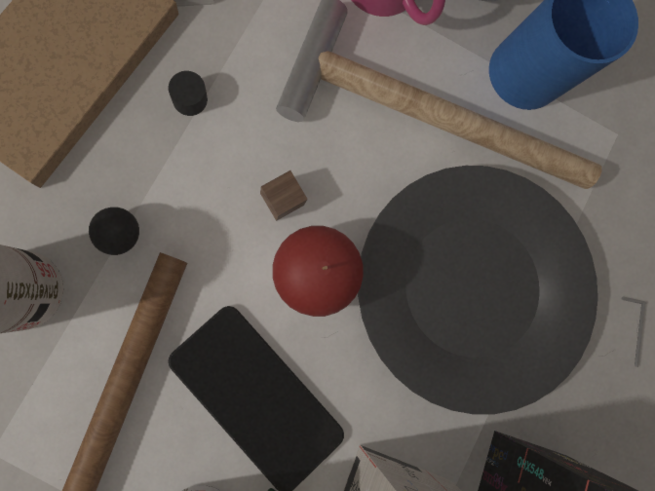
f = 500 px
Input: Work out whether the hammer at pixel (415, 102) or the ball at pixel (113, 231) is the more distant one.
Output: The hammer is deeper.
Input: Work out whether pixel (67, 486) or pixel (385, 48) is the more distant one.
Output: Pixel (385, 48) is deeper.
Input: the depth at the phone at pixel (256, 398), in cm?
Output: Looks like 41.6cm.
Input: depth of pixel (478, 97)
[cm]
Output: The camera is 48.7cm from pixel (478, 97).
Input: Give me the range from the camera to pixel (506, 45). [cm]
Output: Roughly 46.2cm from the viewpoint.
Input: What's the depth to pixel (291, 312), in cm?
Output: Looks like 43.7cm.
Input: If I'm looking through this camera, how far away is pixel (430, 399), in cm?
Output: Looks like 43.1cm.
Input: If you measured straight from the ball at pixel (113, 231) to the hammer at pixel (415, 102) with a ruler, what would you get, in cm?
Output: Estimated: 27.9cm.
